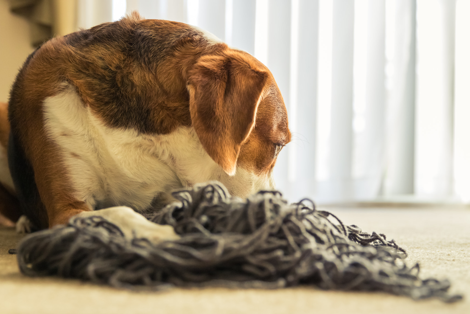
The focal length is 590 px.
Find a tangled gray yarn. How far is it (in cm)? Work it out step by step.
Position in the image: (230, 248)
Endpoints: (20, 244), (461, 297)
Apparent span = √((461 - 20)² + (297 - 244)²) = 444 px
Actual span ≈ 39.5 cm
Distance from the camera = focal length × actual span / apparent span = 590 × 39.5 / 444 = 52.5 cm
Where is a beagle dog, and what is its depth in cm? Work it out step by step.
Position in the image: (138, 119)
Endpoints: (11, 138), (281, 100)
Apparent span = √((281 - 11)² + (138 - 100)²) = 273 px
Actual span ≈ 33.4 cm
Distance from the camera = focal length × actual span / apparent span = 590 × 33.4 / 273 = 72.2 cm
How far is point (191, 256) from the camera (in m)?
0.510
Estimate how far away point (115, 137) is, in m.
0.717
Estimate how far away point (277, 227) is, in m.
0.538
